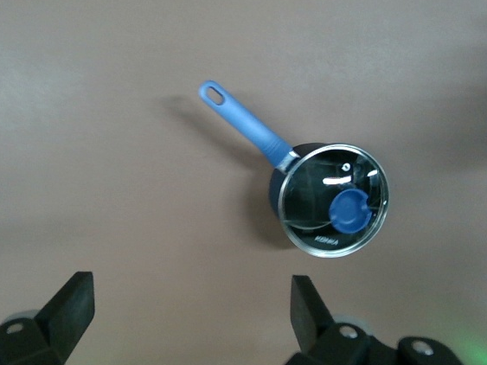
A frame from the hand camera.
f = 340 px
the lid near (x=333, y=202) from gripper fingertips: 34.4 cm
